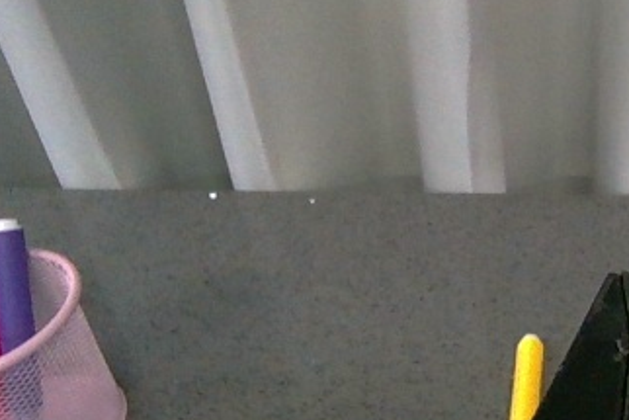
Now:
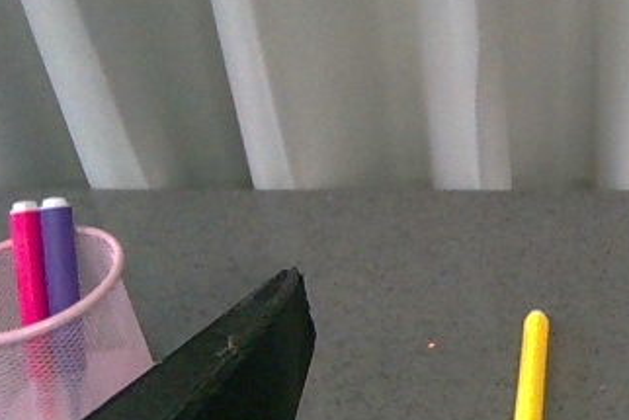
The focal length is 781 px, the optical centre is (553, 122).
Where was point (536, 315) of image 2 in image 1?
[529, 339]
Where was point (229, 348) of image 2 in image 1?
on the gripper
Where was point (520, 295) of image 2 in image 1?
[513, 314]
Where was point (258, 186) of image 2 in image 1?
[238, 187]
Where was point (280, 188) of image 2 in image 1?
[260, 189]
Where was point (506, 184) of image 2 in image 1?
[500, 186]
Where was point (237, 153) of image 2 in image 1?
[216, 151]
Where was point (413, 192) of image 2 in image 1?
[401, 195]
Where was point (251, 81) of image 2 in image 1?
[227, 79]
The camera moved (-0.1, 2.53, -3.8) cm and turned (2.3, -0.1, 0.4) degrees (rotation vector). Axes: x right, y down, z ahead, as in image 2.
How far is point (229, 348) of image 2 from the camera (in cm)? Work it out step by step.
Match in image 1: it moves with the camera, so can't triangulate
Depth by eye ≈ 8.2 cm
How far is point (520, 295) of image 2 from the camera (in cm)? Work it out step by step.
Match in image 1: (513, 314)
Lens distortion: small
Corrected for the turn = (513, 314) rotated by (-2.3, 0.1, -0.4) degrees = (515, 348)
Parallax in y = 348 - 295 = 53 px
Pixels from centre = 348 - 122 = 226 px
Depth = (focal length × move down - pixels from centre × move ahead) / parallax = (781 × 2.53 - 226 × (-3.8)) / 53 = (1975.93 - (-858.8)) / 53 = 2834.73 / 53 = 53.5 cm
